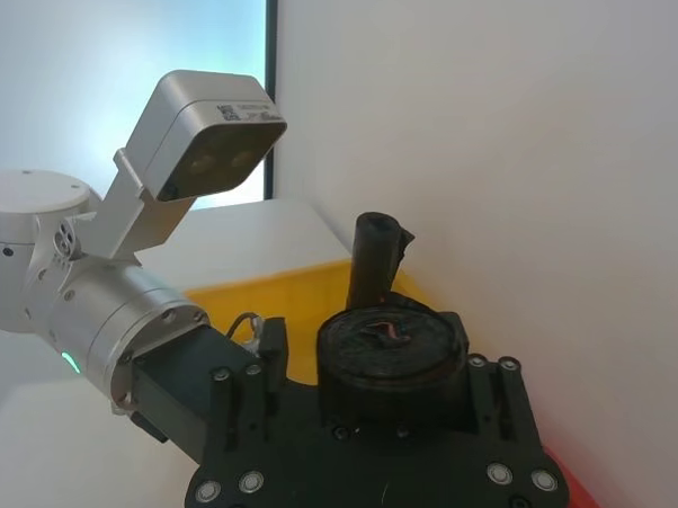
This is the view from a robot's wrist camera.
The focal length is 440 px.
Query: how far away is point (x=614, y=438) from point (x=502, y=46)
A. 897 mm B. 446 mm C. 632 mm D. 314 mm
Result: D. 314 mm
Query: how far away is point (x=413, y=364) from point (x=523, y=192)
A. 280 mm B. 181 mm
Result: A. 280 mm
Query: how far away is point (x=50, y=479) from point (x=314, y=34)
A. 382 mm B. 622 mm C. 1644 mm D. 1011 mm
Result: B. 622 mm
